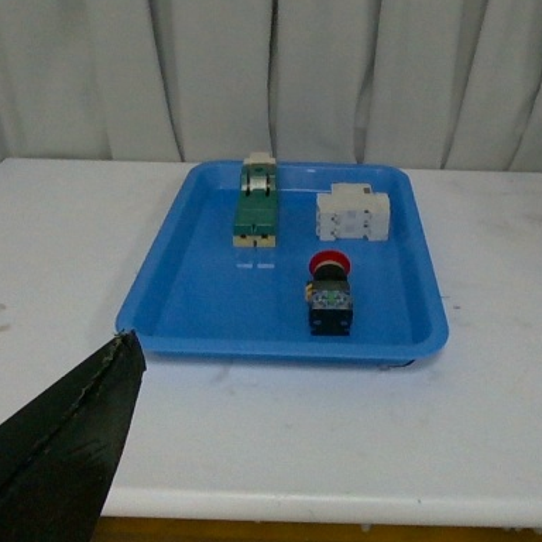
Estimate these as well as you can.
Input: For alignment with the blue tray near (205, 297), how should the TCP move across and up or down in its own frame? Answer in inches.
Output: 4 inches to the left and 10 inches down
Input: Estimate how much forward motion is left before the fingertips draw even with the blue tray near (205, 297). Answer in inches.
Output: 13 inches
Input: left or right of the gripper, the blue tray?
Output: left
